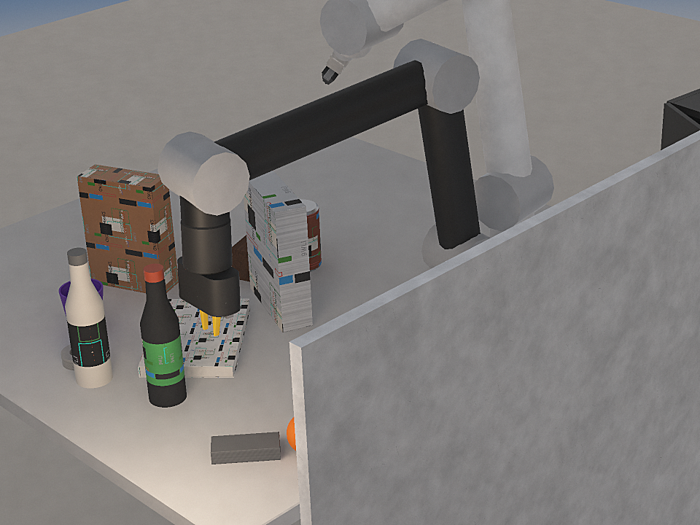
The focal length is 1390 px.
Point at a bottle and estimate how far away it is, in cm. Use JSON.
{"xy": [87, 325], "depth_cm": 218.9}
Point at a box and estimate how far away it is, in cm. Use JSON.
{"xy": [278, 251], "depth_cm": 230.8}
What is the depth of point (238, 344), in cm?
230.6
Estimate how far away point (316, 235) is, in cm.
255.0
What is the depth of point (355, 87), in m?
2.086
